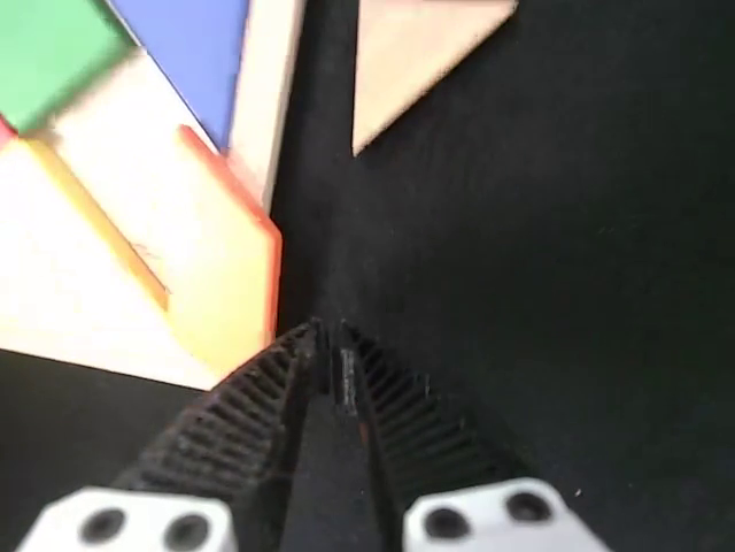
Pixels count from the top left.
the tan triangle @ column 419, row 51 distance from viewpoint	12.0 cm
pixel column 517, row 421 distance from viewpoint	14.8 cm
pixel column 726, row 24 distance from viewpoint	12.2 cm
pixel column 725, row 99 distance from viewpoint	12.6 cm
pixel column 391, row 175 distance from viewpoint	13.3 cm
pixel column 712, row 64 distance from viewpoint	12.4 cm
